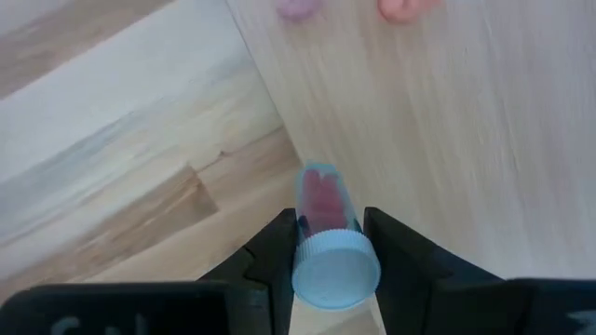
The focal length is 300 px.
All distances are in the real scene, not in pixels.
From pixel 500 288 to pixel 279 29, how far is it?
0.456 feet

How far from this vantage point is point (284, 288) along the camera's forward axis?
0.07 m

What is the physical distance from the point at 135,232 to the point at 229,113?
0.11 metres

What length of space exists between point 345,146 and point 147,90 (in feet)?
0.43

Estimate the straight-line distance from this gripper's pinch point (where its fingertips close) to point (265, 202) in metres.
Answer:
0.11

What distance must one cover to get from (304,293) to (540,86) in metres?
0.17

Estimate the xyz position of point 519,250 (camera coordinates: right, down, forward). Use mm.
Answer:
(133, 49, 182)

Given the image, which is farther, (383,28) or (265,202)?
(265,202)

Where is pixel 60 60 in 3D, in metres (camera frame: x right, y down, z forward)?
(-0.150, -0.069, 0.187)

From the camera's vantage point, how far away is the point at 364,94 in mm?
155

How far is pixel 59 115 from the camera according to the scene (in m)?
0.20

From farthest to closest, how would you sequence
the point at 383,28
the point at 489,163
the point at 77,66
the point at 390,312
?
the point at 77,66, the point at 489,163, the point at 383,28, the point at 390,312

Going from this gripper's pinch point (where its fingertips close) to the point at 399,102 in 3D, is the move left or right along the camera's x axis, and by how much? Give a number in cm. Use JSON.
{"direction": "right", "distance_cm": 4.1}

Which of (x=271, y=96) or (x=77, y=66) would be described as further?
(x=77, y=66)

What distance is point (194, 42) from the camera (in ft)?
0.61

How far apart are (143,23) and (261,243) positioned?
0.17 meters

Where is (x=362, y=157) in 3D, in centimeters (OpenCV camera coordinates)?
(3.3, -0.7, 16.3)

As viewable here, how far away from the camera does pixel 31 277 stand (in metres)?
0.23

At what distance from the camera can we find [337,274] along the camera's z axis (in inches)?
3.21

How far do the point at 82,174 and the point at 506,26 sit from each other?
0.886 feet

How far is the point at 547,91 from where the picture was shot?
0.518 ft

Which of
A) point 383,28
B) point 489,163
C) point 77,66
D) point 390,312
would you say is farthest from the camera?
point 77,66

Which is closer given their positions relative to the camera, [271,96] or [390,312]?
[390,312]

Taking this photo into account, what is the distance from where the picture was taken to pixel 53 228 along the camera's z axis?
21.6 cm

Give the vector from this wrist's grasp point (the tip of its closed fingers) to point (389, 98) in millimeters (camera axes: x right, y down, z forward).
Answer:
(36, -57, 46)

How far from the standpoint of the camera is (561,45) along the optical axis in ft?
0.50

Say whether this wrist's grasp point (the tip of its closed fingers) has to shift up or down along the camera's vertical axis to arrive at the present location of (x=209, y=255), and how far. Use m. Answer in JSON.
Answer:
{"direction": "down", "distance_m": 0.045}
